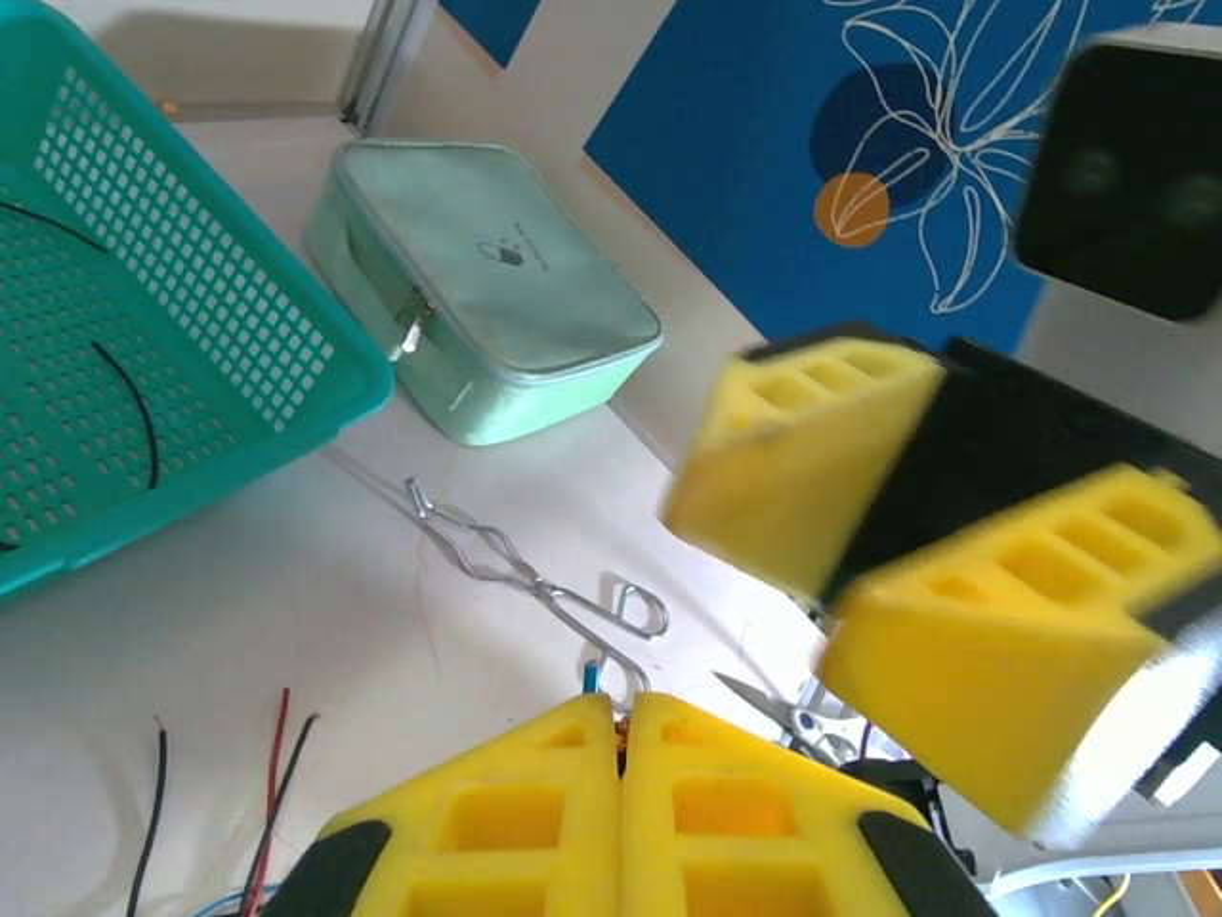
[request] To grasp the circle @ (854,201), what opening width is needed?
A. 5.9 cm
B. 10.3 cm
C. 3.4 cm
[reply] A
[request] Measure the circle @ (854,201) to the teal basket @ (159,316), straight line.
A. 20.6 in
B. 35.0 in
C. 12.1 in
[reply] A
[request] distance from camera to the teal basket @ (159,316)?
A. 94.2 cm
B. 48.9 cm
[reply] B
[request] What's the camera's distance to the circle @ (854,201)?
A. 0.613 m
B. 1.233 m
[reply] A
